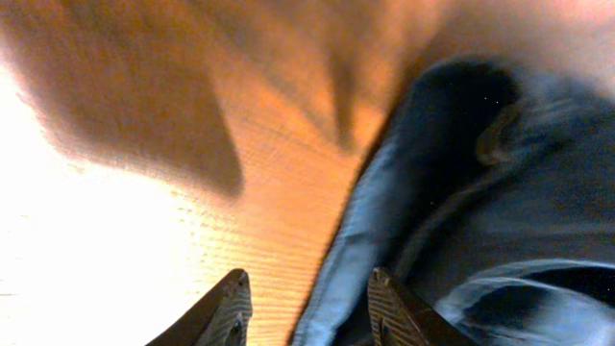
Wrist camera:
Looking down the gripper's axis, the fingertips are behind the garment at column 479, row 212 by 4 cm.
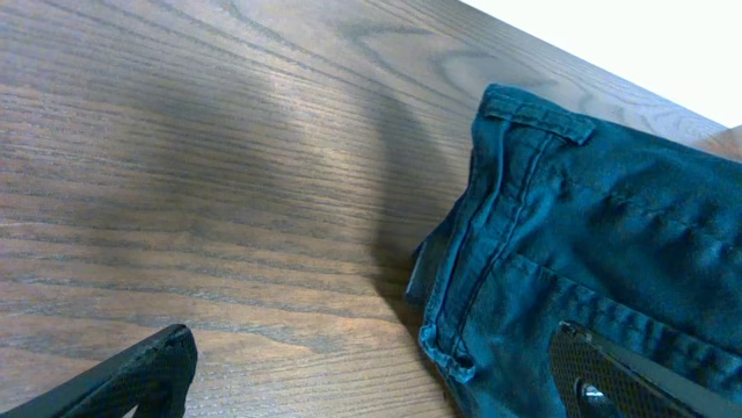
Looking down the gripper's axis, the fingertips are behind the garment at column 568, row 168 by 12 cm.
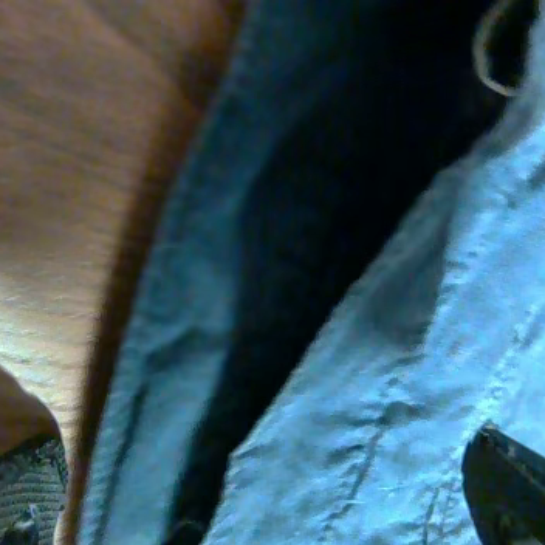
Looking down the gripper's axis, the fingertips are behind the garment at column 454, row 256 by 6 cm.
